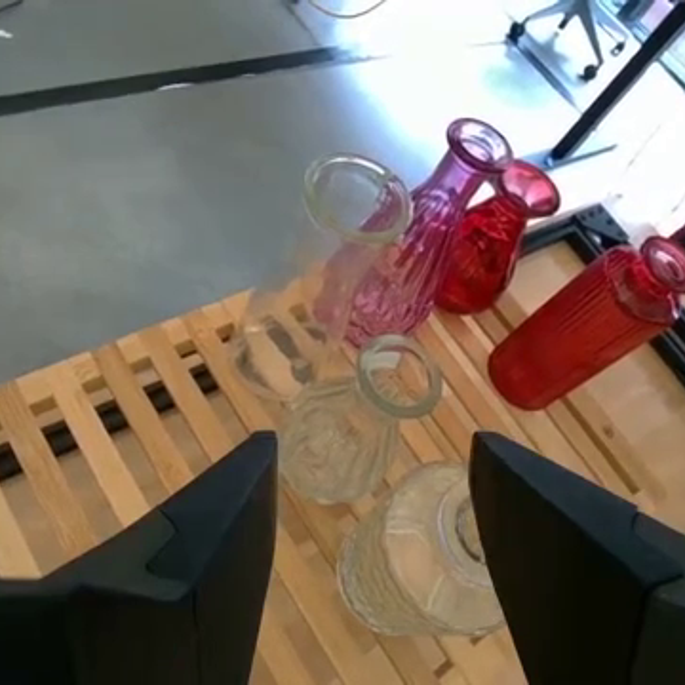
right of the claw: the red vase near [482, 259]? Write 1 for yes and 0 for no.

1

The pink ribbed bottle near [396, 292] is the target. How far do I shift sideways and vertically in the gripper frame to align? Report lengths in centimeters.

The gripper should go 3.6 centimeters to the right and 3.6 centimeters down.

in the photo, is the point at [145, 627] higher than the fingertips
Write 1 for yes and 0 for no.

0.

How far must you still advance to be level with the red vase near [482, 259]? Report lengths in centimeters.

Close to 29.2 centimeters.

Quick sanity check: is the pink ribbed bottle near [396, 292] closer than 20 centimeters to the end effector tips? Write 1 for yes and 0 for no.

0

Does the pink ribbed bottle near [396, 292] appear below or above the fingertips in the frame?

The pink ribbed bottle near [396, 292] appears above the fingertips in the frame.

